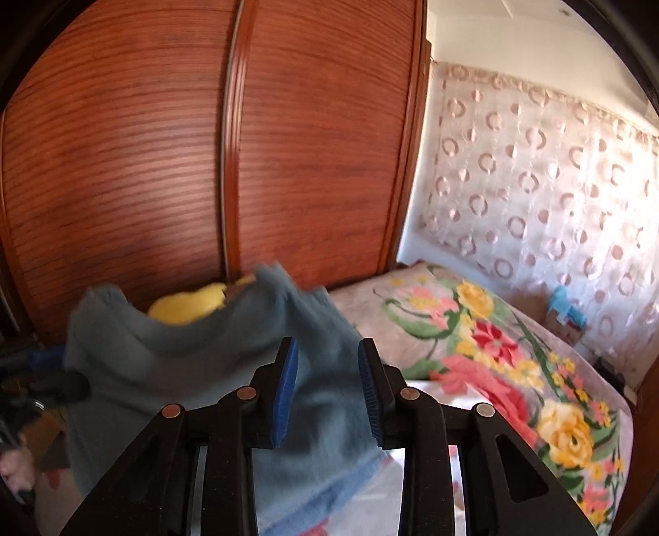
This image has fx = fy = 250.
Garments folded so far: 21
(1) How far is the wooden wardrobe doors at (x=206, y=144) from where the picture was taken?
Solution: 0.58 m.
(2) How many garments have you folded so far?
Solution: 21 garments
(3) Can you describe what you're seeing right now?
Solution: My two black gripper fingers are in front of a grey-blue cloth on a flower-patterned bed, with a reddish-brown wooden wardrobe behind it and a pale curtain to the right.
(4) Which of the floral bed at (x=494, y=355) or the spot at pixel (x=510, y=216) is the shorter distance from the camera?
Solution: The floral bed at (x=494, y=355) sits closer.
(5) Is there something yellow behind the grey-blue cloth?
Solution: Yes, there is.
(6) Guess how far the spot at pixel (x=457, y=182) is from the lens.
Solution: About 1.66 m.
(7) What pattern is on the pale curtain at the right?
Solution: Rings and dots
